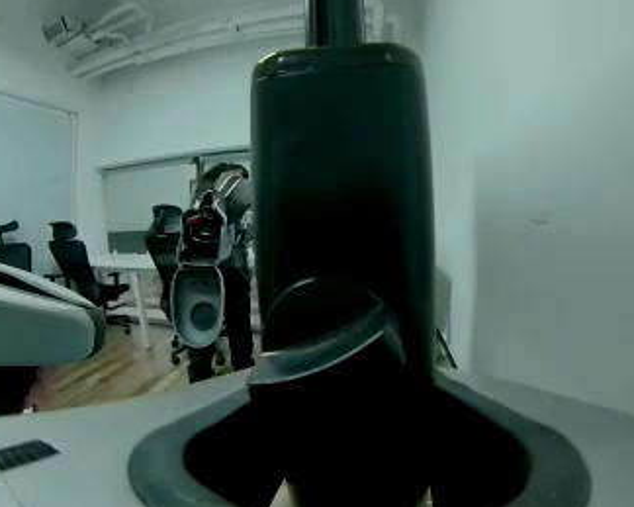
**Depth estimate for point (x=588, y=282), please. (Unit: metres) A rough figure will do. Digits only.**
0.5

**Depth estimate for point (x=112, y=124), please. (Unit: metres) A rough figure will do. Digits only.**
2.9

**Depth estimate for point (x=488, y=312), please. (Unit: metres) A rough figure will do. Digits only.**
1.2

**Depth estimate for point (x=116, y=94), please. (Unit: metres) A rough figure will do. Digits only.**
2.9

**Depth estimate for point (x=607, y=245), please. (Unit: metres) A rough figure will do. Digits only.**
0.4

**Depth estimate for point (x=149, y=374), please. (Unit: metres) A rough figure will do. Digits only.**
2.1

